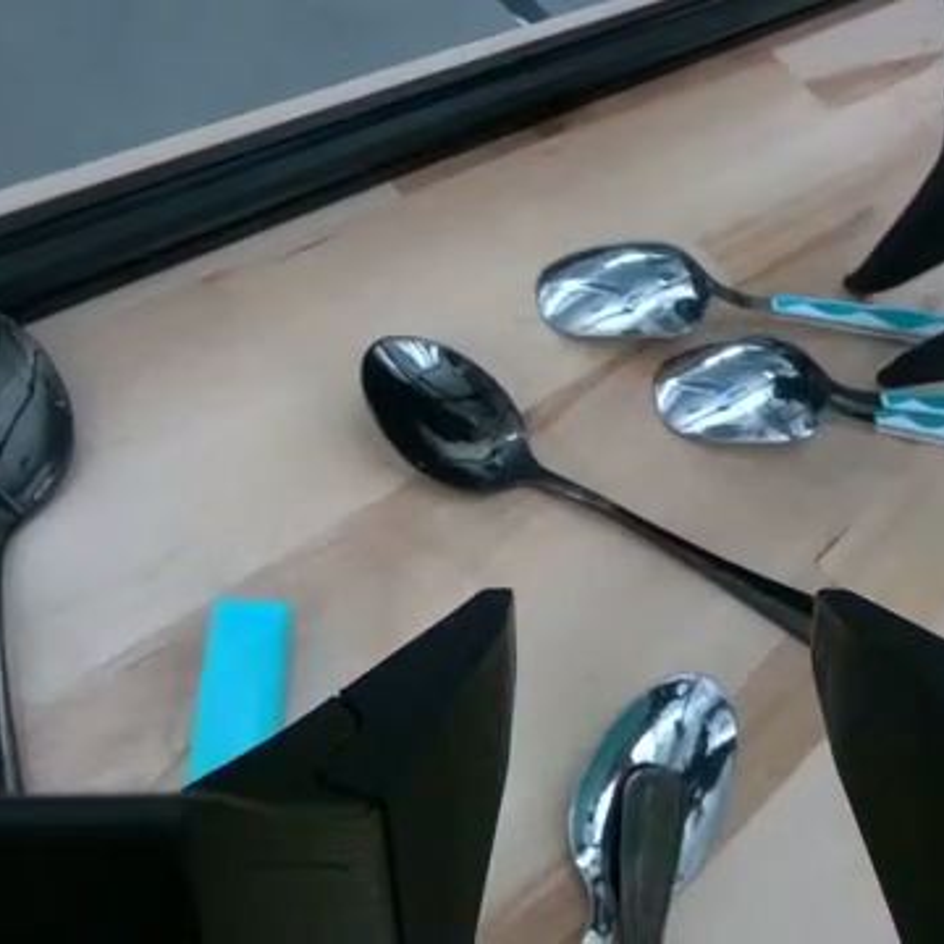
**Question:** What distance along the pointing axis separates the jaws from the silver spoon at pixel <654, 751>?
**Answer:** around 3.0 inches

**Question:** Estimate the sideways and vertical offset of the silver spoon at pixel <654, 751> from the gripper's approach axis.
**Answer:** right by 0.2 inches, down by 3.1 inches

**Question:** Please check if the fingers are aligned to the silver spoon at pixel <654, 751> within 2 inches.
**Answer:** no

